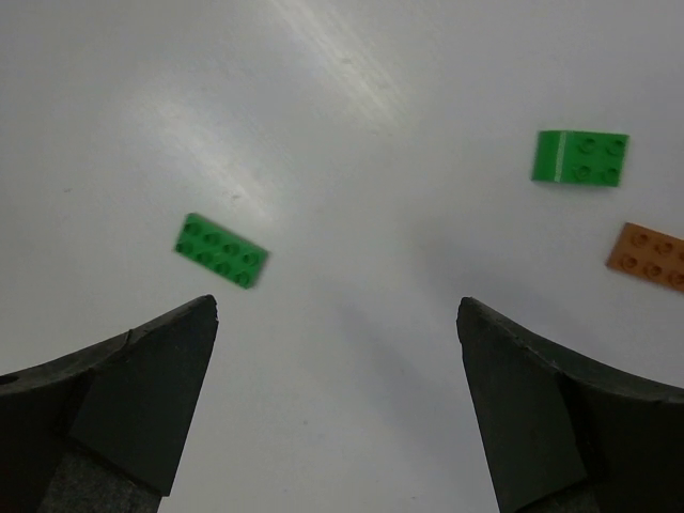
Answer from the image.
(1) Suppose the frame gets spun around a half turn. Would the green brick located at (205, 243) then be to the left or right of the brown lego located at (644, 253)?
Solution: right
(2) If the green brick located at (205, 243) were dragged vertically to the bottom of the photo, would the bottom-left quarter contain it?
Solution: yes
